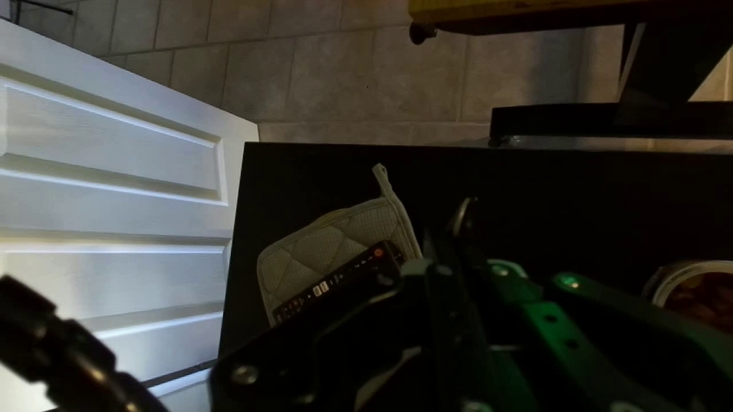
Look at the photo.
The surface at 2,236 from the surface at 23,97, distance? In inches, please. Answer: 11.6
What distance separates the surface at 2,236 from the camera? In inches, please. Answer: 30.9
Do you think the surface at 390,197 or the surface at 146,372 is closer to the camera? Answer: surface at 390,197
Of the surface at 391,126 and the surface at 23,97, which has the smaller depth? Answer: surface at 23,97
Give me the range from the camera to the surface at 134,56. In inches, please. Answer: 79.1
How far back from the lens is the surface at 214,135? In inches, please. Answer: 54.1
